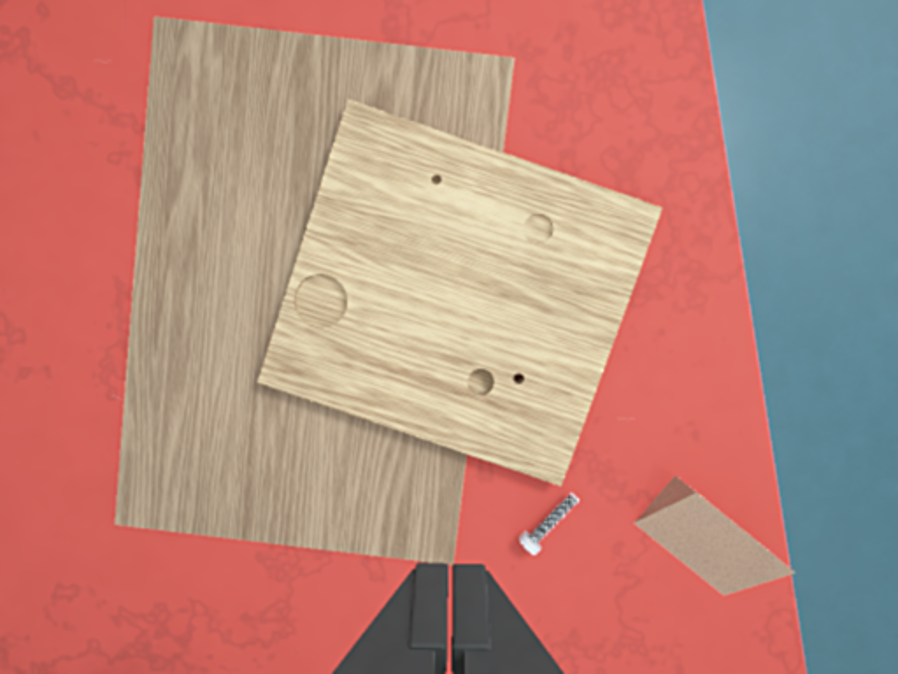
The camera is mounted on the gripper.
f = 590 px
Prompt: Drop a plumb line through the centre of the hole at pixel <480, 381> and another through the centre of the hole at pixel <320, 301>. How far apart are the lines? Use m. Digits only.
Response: 0.114

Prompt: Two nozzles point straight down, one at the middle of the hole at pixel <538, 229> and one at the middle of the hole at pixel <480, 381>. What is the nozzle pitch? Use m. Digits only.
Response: 0.102

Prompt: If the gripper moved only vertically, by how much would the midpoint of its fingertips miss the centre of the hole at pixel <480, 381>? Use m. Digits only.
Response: 0.017

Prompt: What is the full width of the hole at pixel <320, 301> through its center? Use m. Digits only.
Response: 0.034

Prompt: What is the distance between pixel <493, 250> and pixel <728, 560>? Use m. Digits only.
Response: 0.249

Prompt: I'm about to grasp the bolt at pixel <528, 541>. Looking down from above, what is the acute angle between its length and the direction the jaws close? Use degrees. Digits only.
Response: 48

